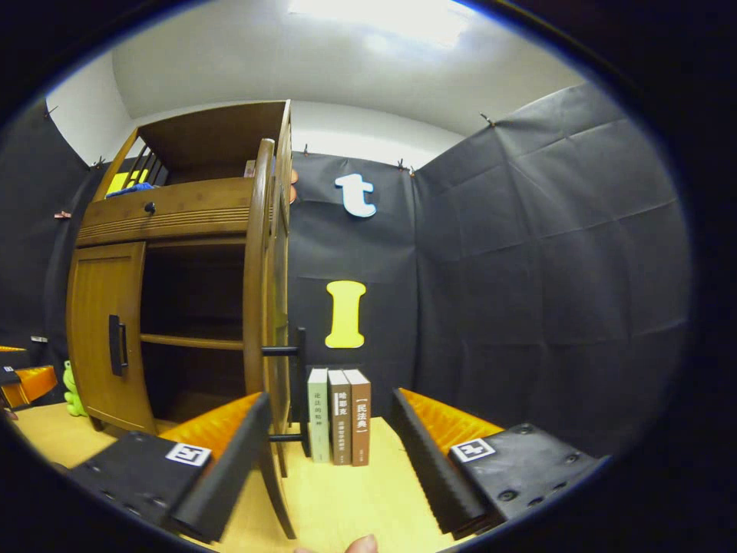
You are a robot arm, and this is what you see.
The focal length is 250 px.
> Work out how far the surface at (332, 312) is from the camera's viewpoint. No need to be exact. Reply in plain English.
Depth: 41 inches.
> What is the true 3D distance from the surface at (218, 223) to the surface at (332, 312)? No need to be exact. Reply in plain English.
My estimate is 28 inches.
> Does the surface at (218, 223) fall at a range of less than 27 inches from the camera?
Yes.
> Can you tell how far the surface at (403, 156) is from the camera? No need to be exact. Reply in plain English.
Its depth is about 63 inches.
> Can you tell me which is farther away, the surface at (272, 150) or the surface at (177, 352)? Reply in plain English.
I think the surface at (177, 352).
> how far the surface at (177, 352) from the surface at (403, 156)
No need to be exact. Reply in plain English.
75 inches or so.
